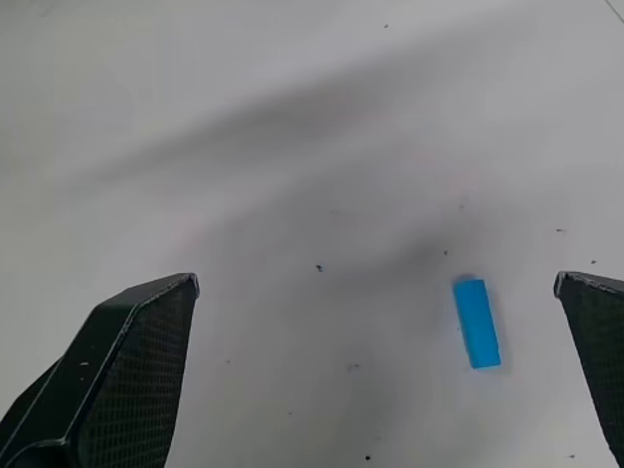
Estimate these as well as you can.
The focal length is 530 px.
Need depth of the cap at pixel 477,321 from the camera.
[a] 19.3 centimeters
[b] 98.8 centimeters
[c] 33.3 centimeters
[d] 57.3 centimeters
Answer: [a] 19.3 centimeters
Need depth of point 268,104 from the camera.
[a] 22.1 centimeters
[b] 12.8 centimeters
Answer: [a] 22.1 centimeters
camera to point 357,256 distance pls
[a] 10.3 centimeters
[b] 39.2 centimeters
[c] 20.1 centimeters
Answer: [c] 20.1 centimeters
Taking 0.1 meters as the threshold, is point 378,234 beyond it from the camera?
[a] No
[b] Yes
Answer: [b] Yes
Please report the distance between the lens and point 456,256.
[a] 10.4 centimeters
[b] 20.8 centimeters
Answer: [b] 20.8 centimeters
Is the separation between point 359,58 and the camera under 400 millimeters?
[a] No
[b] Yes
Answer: [b] Yes
